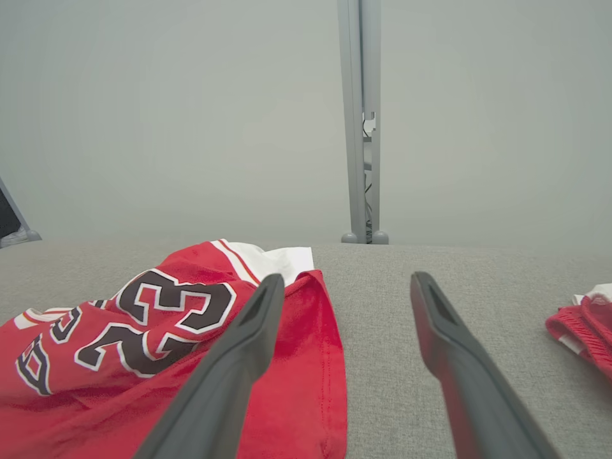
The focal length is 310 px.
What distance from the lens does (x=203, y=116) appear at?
718 mm

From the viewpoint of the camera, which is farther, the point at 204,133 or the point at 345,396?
the point at 204,133

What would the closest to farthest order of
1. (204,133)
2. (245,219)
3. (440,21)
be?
(440,21)
(204,133)
(245,219)

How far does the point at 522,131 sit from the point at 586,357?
1.633 ft

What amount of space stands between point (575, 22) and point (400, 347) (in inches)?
23.98

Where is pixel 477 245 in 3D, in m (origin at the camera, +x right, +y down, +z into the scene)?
(0.391, 0.036, 0.682)

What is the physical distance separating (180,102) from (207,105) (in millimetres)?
60

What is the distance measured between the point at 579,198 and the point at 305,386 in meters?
0.682

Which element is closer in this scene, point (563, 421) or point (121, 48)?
point (563, 421)

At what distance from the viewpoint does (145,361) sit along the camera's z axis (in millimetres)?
202

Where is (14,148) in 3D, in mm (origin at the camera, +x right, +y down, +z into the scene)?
(-746, -207, 888)

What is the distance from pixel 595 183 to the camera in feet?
1.828

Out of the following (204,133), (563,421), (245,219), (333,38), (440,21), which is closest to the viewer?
(563,421)

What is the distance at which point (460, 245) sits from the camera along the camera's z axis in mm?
693

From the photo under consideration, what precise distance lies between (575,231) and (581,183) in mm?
106

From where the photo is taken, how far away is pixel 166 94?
28.27 inches

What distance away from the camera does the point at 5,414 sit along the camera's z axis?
208mm

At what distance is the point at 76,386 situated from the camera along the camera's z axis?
199 millimetres

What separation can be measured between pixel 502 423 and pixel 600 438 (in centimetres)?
20.0

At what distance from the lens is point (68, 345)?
210 mm

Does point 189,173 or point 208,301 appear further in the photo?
point 189,173

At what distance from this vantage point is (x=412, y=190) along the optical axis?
0.673 meters

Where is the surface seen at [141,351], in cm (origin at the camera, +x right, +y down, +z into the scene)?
(-10.1, 7.6, 20.0)
